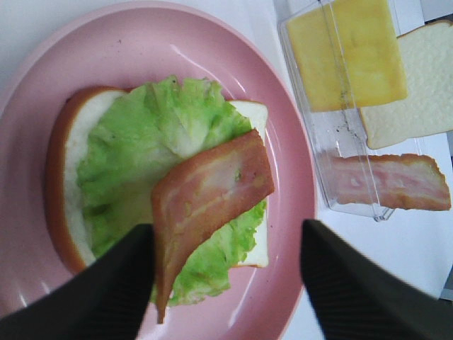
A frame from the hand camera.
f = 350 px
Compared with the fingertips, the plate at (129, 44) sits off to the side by five centimetres to the left.
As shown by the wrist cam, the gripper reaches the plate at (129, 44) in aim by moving up.
